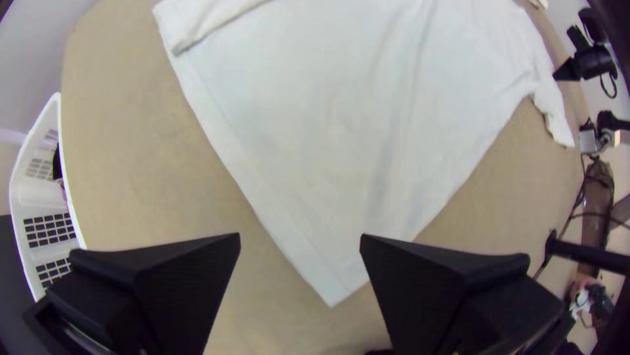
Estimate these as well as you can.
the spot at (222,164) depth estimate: 0.18 metres.
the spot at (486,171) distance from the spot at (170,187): 0.32 metres.
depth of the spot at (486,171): 0.18 metres.
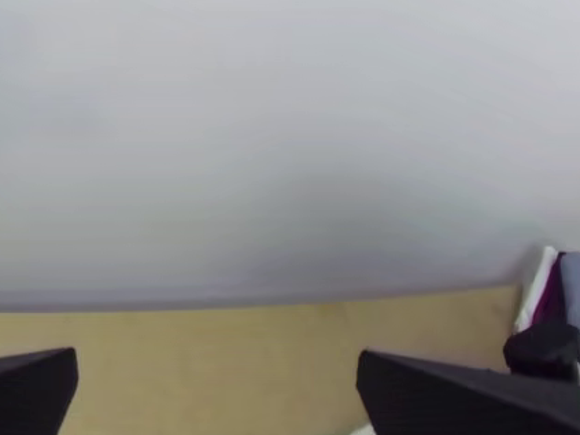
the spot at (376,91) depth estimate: 0.47 metres.
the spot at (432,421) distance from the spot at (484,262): 0.83 metres.
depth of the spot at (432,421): 0.08 metres.
